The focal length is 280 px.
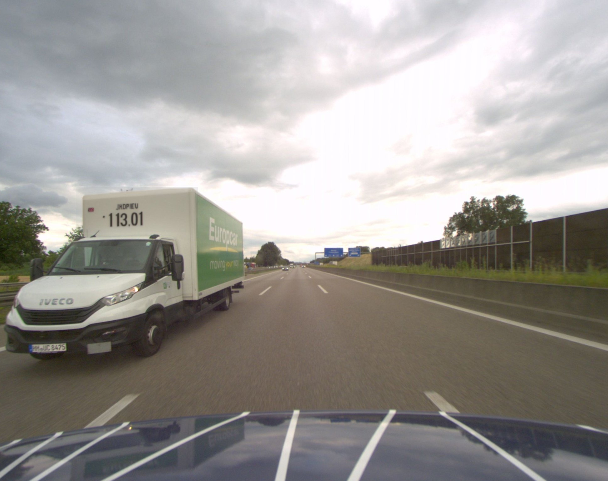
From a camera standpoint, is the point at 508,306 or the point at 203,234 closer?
the point at 203,234

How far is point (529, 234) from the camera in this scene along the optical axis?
40.2m

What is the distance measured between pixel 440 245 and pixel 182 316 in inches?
2647

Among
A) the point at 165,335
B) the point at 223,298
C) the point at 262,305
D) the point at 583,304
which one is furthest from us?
the point at 262,305

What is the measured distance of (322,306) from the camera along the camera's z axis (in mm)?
11160

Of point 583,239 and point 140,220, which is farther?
point 583,239

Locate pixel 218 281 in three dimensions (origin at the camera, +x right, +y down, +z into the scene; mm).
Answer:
(-2535, 1187, 8073)

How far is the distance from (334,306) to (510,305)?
18.0ft

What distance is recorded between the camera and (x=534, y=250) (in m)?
39.0

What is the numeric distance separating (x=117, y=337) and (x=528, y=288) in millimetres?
9222

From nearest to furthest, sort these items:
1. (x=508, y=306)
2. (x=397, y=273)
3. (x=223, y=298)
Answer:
(x=508, y=306) < (x=223, y=298) < (x=397, y=273)

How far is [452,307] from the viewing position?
10.2 m

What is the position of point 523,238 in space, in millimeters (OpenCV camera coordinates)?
(30637, -26, 41045)

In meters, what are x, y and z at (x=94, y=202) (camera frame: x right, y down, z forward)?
(-4.83, -0.86, 6.48)

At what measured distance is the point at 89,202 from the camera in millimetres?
6481

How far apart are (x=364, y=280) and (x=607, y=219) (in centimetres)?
2637

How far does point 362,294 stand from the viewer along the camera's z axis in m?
14.6

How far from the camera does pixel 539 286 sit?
7.70 m

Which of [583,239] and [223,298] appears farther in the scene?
[583,239]

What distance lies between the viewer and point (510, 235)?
143 ft

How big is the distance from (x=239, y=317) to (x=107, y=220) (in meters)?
4.65

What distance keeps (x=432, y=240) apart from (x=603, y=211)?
3861cm

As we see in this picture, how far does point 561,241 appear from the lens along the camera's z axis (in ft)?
115
